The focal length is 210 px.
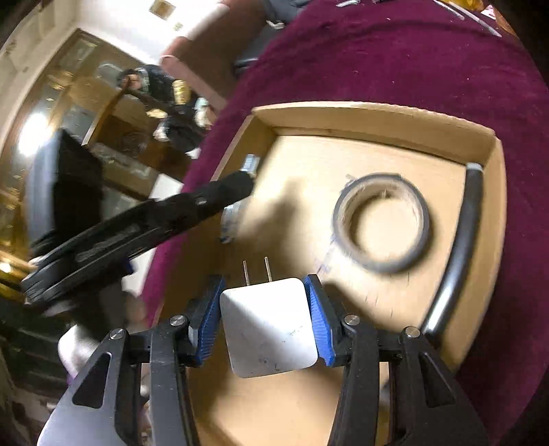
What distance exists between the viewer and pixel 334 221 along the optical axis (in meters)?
0.12

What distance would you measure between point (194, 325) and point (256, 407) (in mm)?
107

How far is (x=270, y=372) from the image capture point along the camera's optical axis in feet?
0.30

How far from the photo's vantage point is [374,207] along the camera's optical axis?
0.383ft

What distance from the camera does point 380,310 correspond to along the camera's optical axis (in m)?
0.10

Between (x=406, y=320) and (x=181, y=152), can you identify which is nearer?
(x=406, y=320)

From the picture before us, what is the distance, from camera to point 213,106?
3.948 feet

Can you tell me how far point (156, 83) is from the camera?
45.57 inches

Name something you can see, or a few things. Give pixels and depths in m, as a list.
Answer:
- white plug adapter (270, 329): 0.100 m
- tape roll (347, 213): 0.117 m
- box (377, 116): 0.102 m

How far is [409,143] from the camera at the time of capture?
0.343ft

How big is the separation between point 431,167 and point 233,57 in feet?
4.48

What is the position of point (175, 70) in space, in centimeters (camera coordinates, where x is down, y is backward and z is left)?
(-87.9, -88.4, 49.9)

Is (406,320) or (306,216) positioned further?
(306,216)

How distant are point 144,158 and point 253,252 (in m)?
0.75

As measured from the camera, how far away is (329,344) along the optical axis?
0.07 m

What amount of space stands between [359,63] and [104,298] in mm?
307

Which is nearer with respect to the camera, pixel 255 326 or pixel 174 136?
pixel 255 326

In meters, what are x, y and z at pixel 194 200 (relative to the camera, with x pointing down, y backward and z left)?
(-0.015, -0.122, 0.041)
